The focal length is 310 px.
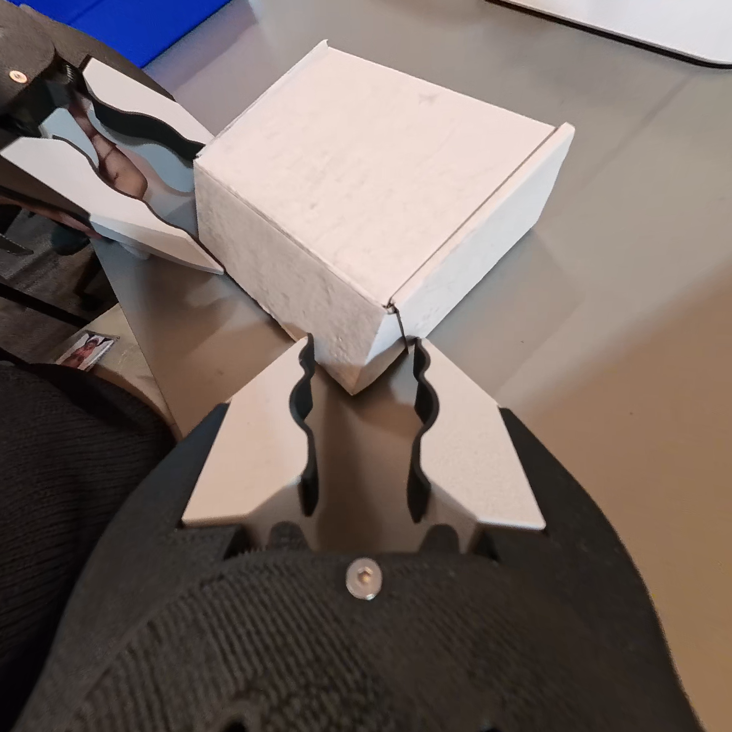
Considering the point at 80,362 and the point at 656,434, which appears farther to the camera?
the point at 80,362

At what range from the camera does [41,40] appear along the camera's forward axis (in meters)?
0.155

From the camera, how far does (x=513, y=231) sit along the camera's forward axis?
152 mm

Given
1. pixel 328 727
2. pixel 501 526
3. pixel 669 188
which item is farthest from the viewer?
pixel 669 188

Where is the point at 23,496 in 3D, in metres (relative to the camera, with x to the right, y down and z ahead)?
(-0.207, 0.079, 0.185)

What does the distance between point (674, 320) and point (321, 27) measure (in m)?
0.381

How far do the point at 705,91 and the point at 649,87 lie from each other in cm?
2.8

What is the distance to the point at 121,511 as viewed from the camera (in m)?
0.063

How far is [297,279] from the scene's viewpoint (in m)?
0.145

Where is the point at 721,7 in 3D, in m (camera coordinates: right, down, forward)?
(0.223, -0.225, 0.193)

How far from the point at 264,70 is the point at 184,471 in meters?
0.372

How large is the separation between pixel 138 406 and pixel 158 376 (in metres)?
0.106

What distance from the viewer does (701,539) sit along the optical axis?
0.115 metres

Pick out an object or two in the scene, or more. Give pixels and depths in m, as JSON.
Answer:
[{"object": "white sheet", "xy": [634, 28], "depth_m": 0.203}, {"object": "small card", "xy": [87, 348], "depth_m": 0.330}]

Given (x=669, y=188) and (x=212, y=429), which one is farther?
(x=669, y=188)

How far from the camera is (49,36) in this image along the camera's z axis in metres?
0.161

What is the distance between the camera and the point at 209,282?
0.695 feet

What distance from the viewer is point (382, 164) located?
0.139 m
